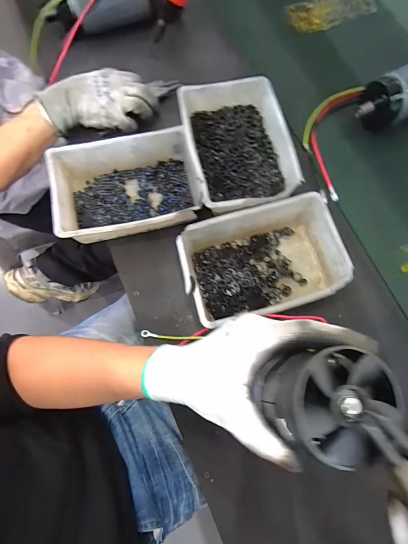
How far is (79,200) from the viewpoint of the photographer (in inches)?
19.33

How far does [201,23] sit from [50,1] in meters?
0.255

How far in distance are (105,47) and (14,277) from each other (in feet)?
1.939

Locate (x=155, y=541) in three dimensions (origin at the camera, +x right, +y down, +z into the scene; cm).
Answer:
(-7.9, 44.2, 42.6)

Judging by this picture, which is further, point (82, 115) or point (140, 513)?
point (82, 115)

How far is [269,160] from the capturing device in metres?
0.504

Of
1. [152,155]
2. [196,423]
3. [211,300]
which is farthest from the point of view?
[152,155]

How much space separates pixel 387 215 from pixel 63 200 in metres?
0.561

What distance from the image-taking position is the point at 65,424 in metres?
0.348

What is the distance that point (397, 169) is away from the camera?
56.8 centimetres

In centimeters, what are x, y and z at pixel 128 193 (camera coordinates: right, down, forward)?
(-11.7, -11.1, 50.0)

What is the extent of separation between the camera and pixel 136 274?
1.476ft

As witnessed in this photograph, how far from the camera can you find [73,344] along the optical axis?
0.333 m

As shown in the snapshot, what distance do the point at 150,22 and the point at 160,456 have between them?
750 millimetres

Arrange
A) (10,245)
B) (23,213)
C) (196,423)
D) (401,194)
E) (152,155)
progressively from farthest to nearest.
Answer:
1. (10,245)
2. (23,213)
3. (401,194)
4. (152,155)
5. (196,423)

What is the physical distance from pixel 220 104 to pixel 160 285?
1.025 ft

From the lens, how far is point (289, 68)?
0.696 meters

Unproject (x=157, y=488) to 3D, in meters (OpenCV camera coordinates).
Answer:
(-0.072, 0.338, 0.417)

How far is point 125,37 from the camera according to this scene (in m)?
0.640

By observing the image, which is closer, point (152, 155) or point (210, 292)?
point (210, 292)

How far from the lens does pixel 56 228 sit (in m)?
0.410

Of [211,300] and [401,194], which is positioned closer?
[211,300]

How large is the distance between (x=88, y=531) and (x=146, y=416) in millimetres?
200
